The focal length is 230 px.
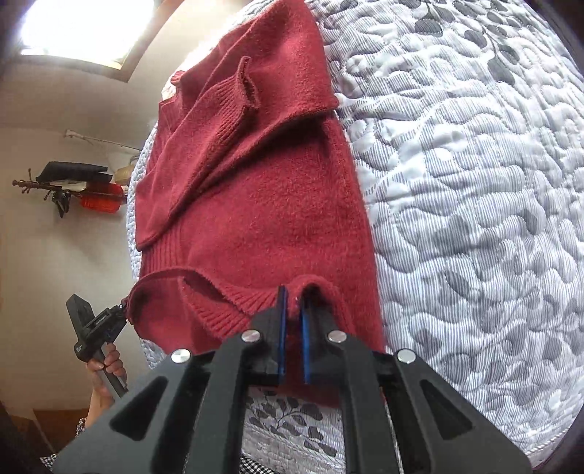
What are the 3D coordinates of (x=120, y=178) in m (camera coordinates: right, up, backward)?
(-1.916, 0.687, -1.875)

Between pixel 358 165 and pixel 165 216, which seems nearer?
pixel 358 165

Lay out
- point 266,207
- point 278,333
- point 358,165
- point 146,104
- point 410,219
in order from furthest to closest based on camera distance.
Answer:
point 146,104 → point 266,207 → point 358,165 → point 410,219 → point 278,333

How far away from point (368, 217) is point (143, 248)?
0.437 metres

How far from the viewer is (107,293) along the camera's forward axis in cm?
161.6

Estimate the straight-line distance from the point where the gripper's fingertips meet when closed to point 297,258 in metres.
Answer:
0.042

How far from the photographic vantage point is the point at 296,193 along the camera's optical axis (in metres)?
0.165

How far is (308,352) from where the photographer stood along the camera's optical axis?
76 millimetres

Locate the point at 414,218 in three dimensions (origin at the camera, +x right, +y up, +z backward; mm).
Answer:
(73, 13, -120)

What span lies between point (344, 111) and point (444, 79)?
0.083 meters

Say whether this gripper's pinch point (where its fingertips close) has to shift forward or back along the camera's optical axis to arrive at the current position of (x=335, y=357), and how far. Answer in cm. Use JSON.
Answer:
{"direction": "back", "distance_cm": 5.6}

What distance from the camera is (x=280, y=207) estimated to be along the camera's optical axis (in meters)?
0.176

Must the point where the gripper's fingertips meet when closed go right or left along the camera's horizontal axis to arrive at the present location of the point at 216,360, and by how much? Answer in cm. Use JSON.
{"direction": "left", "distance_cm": 2.7}

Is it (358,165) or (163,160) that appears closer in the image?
(358,165)

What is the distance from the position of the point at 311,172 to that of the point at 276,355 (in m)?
0.126

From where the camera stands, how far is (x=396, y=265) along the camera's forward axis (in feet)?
0.422

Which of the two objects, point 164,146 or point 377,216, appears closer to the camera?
point 377,216

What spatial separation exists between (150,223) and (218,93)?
0.932ft

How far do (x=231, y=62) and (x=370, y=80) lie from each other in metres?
0.172

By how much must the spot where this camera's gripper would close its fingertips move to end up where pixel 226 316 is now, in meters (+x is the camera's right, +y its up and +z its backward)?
(-0.053, -0.023, -0.034)

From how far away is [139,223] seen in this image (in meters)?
0.414

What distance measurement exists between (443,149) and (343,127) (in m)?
0.079

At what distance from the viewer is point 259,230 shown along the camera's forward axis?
0.622 ft

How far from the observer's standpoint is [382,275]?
135 mm

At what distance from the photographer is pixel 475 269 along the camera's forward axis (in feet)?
0.326

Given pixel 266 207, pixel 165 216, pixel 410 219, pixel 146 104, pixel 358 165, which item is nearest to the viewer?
pixel 410 219

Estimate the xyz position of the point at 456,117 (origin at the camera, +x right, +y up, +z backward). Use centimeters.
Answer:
(10.1, 7.6, -9.6)
